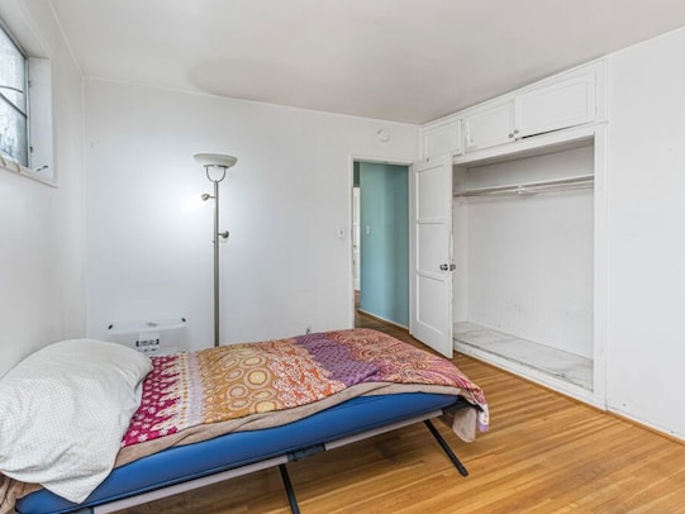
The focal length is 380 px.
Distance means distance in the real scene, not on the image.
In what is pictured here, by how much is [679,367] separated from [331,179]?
3.07m

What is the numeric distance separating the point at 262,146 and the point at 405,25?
1787mm

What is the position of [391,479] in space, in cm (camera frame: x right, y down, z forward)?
(26, 115, 196)

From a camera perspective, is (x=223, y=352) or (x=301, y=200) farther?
(x=301, y=200)

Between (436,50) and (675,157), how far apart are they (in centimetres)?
163

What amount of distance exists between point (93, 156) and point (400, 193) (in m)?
3.38

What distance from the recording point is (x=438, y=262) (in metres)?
3.88

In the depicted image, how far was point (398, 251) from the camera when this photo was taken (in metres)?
5.12

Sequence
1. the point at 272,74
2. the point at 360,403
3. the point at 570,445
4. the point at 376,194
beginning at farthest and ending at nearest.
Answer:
the point at 376,194
the point at 272,74
the point at 570,445
the point at 360,403

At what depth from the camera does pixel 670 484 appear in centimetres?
188

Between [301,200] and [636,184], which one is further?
[301,200]

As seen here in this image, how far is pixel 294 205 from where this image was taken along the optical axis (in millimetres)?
3708

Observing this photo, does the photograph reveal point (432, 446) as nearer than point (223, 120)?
Yes

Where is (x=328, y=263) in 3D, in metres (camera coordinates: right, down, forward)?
(-0.14, 0.07, 3.87)

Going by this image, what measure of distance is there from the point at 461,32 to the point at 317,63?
3.32 ft

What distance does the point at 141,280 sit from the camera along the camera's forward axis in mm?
3171

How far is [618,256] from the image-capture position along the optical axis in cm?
255

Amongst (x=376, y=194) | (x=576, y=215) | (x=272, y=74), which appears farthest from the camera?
(x=376, y=194)

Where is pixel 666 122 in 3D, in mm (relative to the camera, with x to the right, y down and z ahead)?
(2017, -839, 2290)

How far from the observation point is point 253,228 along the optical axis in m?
3.54

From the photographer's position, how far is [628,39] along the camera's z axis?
92.4 inches

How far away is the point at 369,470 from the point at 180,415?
1.07 meters

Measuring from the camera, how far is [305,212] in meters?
3.76
